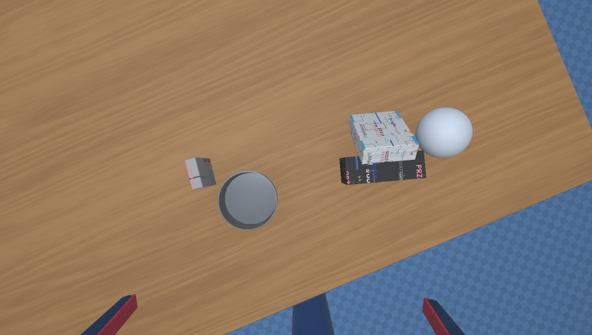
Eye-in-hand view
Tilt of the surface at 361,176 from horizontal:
0 degrees
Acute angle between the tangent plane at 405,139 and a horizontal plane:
49 degrees
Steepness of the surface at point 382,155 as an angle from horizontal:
41 degrees
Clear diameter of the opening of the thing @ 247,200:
77 millimeters
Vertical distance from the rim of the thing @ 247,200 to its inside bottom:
25 millimeters
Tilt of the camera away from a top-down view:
0 degrees
